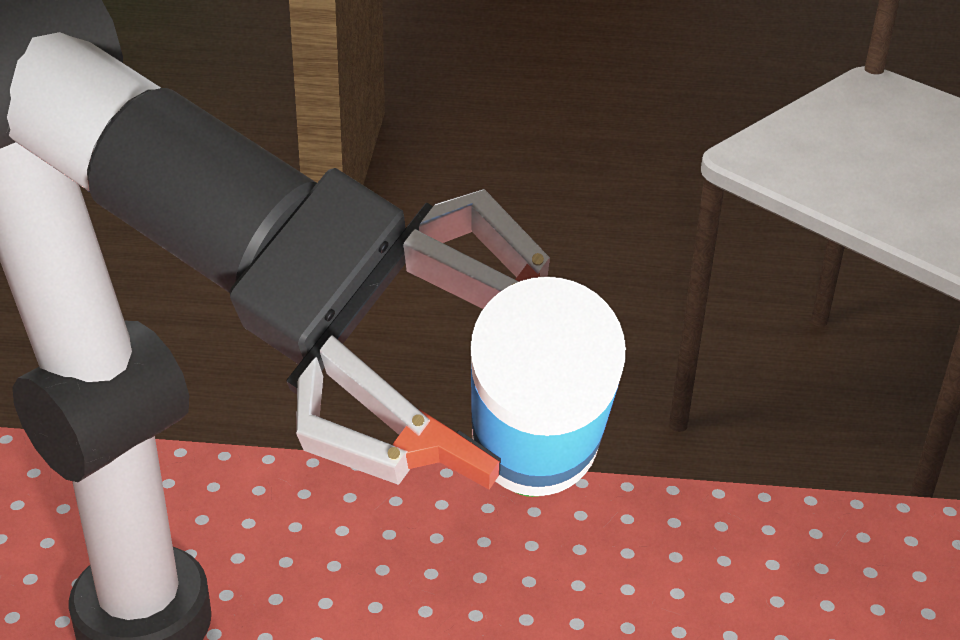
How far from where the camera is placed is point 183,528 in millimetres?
957

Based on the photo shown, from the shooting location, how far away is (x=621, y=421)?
6.655 feet

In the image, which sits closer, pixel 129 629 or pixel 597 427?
pixel 597 427

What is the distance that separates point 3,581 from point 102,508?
0.176 m

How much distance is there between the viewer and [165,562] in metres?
0.837

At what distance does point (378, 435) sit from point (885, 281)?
3.137ft

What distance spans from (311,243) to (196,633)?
1.434 feet

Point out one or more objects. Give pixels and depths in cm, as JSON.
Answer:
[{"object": "bottle", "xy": [544, 381], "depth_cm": 43.4}]

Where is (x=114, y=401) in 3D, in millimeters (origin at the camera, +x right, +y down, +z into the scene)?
(-201, 45, 740)

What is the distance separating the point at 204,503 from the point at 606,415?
57.9cm

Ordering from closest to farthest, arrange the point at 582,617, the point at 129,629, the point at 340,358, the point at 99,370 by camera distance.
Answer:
1. the point at 340,358
2. the point at 99,370
3. the point at 129,629
4. the point at 582,617

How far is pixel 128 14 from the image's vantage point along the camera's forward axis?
314.7 centimetres

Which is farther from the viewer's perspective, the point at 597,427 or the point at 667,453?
the point at 667,453

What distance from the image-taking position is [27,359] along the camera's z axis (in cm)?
211.3

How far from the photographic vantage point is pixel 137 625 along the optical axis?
84.1 centimetres

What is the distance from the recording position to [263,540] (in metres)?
0.950

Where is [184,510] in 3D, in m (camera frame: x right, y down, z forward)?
(-0.213, 0.138, 0.971)

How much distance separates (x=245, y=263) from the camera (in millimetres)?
507
